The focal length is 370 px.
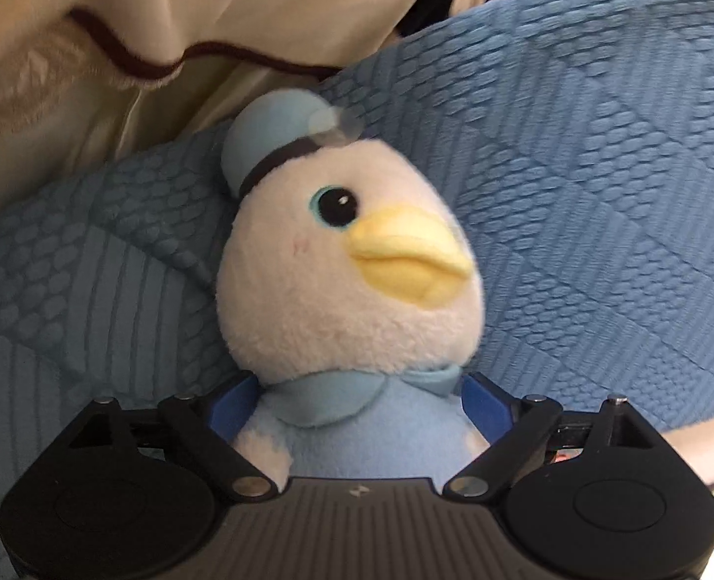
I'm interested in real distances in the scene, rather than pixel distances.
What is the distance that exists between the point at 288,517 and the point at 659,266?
285 millimetres

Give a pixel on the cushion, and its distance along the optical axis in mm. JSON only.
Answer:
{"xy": [608, 228], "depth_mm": 210}

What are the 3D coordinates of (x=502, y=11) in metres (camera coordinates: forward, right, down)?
(0.162, 0.087, -0.166)

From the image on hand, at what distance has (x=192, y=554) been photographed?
0.134 ft

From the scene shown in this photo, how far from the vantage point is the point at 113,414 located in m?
0.080

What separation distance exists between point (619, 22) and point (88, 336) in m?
0.323

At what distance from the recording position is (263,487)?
0.060m

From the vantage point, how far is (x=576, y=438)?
83 millimetres

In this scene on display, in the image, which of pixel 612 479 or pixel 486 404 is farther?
pixel 486 404

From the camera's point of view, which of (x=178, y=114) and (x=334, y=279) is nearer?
(x=334, y=279)

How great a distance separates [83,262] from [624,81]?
1.004 feet

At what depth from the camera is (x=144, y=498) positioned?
0.050 metres

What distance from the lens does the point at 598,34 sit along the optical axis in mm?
147

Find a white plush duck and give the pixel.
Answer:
(347, 277)

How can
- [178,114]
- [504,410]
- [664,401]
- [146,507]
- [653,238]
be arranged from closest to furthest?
[146,507], [504,410], [178,114], [653,238], [664,401]

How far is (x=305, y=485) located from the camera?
61mm

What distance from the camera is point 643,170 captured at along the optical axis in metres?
0.182

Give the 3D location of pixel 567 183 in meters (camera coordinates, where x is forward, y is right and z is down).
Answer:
(0.205, 0.136, -0.069)

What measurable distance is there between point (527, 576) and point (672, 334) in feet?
0.974
